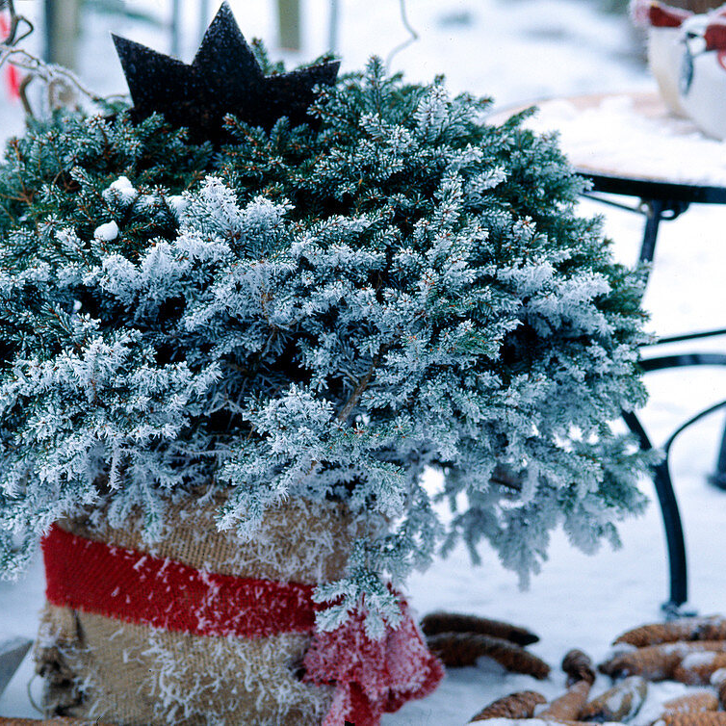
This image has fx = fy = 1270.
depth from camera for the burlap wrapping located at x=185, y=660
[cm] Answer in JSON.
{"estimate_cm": 106.1}
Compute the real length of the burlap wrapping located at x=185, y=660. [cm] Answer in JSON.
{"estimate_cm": 31.0}
